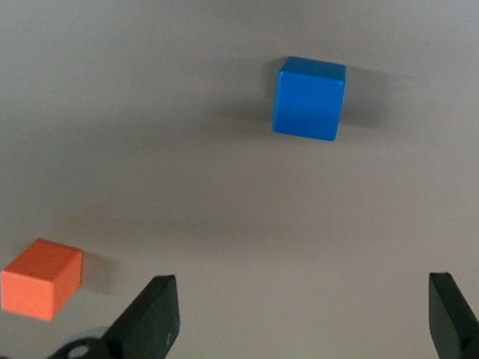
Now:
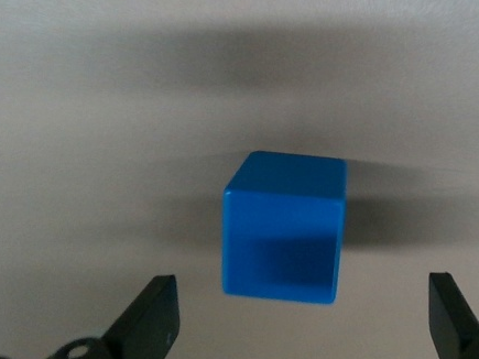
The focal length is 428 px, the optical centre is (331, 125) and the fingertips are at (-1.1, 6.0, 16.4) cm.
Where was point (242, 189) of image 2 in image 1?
[289, 71]
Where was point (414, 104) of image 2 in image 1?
[393, 33]
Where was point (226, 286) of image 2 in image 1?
[274, 126]
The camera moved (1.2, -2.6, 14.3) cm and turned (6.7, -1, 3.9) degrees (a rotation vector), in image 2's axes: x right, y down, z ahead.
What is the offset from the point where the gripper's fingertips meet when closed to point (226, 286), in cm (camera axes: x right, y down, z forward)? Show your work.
Match in image 1: (274, 126)
Lens distortion: small
With the camera's turn undone = (274, 126) rotated by (-6.7, 1, -3.9) degrees = (283, 180)
Shift in y = 180 - 286 = -106 px
Pixels from centre = 180 - 125 = 55 px
Depth = (focal length * move down - pixels from centre * move ahead) / shift = (428 * (-2.6) - 55 * 14.3) / (-106) = (-1112.8 - 786.5) / (-106) = -1899.3 / (-106) = 17.9 cm
Right of the camera = (x - centre x) * depth / focal length = (226 - 331) * 17.9 / 428 = -4.4 cm
Down from the camera = (y - centre y) * depth / focal length = (286 - 125) * 17.9 / 428 = 6.7 cm
Offset = (right, down, depth) - fingertips = (-4.4, 6.7, 17.9) - (-1.1, 6.0, 16.4) = (-3.3, 0.7, 1.5) cm
Is that point where the fingertips would close? maybe
